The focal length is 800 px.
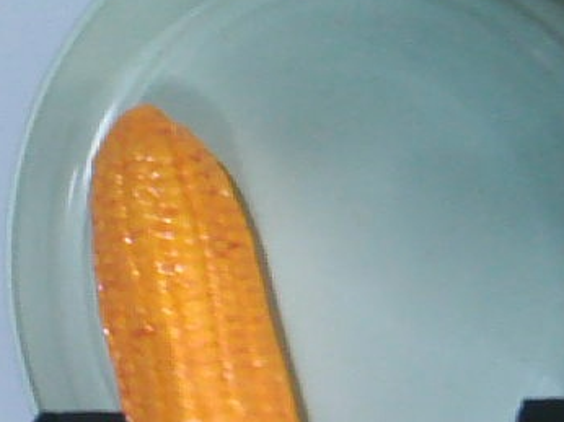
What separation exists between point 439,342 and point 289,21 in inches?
3.69

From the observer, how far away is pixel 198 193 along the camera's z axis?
20.6cm

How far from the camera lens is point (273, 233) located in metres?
0.23

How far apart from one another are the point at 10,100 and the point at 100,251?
0.307 feet

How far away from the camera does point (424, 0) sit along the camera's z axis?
0.20 metres

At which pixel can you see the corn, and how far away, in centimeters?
(202,364), 19.8 centimeters

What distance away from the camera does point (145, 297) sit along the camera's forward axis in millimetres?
203

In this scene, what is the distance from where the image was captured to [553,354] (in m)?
0.19

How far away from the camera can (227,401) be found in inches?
7.83

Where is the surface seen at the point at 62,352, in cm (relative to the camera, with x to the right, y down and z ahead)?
(-6.7, 4.4, 24.8)

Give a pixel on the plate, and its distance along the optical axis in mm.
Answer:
(489, 201), 197 mm

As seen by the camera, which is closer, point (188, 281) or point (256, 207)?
point (188, 281)

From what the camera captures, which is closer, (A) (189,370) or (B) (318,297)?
(A) (189,370)

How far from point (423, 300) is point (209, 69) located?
8.8cm

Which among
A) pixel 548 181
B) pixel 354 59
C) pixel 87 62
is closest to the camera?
pixel 548 181

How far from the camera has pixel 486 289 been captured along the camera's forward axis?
0.651ft

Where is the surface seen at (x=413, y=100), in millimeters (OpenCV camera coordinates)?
(33, -28, 205)

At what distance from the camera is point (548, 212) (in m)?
0.19

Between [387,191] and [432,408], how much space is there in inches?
2.28
